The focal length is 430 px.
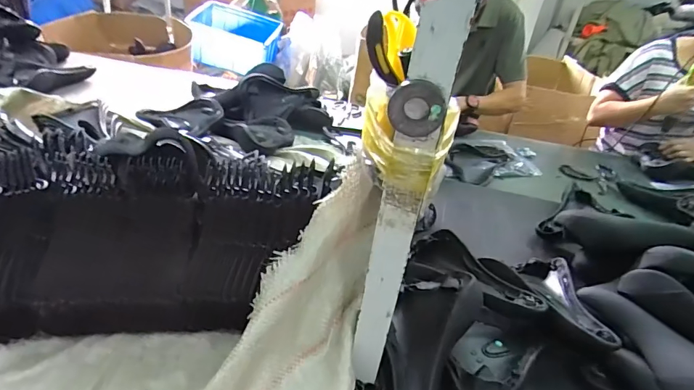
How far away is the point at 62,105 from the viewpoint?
3.454ft

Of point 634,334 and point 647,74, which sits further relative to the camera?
point 647,74

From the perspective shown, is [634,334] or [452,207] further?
[452,207]

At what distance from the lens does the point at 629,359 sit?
57.1 cm

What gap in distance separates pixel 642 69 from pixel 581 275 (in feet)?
3.27

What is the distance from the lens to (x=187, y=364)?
57.9 centimetres

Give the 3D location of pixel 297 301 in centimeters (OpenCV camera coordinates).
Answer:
(-6.1, 13.3, 53.2)

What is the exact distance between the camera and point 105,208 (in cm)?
55.3

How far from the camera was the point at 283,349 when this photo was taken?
53.2 centimetres

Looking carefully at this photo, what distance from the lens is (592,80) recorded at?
7.119 ft

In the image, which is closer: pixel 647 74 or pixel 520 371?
pixel 520 371

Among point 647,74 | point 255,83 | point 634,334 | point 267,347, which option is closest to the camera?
point 267,347

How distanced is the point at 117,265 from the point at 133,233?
0.167 feet

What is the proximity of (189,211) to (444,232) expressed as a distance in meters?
0.45

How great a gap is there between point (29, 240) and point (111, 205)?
107 millimetres

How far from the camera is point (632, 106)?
137.3 centimetres

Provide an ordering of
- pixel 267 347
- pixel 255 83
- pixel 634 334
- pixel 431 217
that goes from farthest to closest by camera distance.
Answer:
1. pixel 255 83
2. pixel 431 217
3. pixel 634 334
4. pixel 267 347

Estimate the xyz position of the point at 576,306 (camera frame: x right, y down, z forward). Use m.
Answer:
(0.352, 0.171, 0.654)

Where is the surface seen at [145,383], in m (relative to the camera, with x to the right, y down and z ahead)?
(-0.260, 0.244, 0.551)

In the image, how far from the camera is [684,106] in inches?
50.91

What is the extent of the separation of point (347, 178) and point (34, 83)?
3.768 feet

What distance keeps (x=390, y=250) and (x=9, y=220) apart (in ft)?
1.54

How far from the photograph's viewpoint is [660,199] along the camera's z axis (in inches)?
42.71
